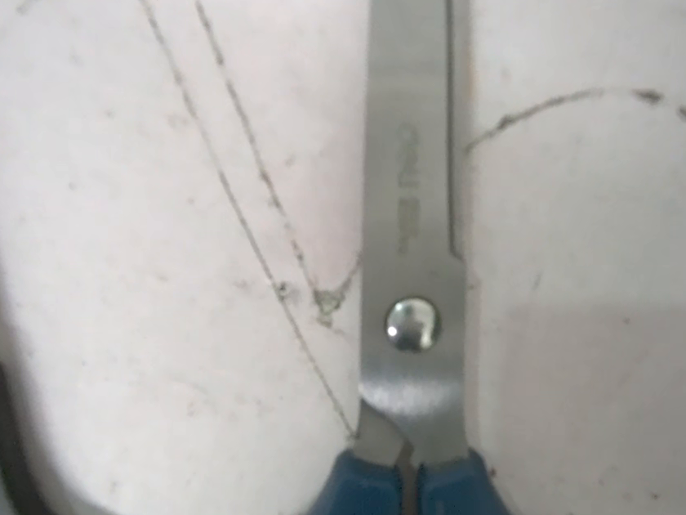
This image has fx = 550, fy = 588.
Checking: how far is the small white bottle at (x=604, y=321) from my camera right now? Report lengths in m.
Small white bottle not visible
Find the blue-handled scissors. Give the pixel, then the depth in m.
(x=408, y=228), 0.076 meters
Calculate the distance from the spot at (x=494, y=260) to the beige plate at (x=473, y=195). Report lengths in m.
No beige plate in view
